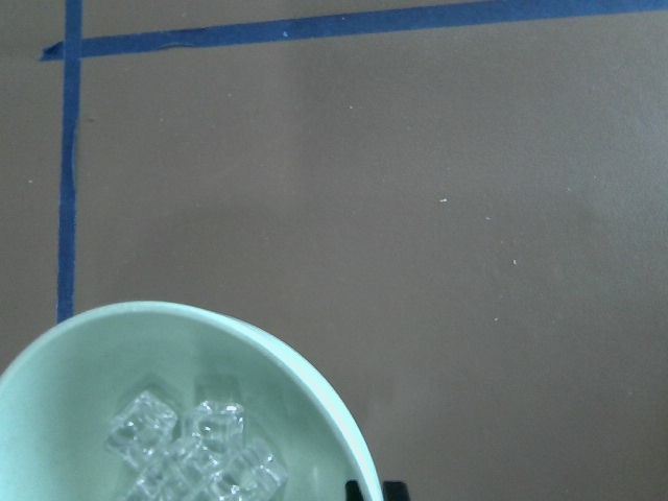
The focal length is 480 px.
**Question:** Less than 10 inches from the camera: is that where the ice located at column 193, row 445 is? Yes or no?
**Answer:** yes

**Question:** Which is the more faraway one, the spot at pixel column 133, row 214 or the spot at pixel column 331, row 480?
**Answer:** the spot at pixel column 133, row 214

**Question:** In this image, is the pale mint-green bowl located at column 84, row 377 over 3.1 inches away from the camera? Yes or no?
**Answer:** yes

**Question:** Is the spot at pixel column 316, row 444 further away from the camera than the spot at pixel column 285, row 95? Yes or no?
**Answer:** no

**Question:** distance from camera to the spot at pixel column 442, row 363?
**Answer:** 8.3 inches

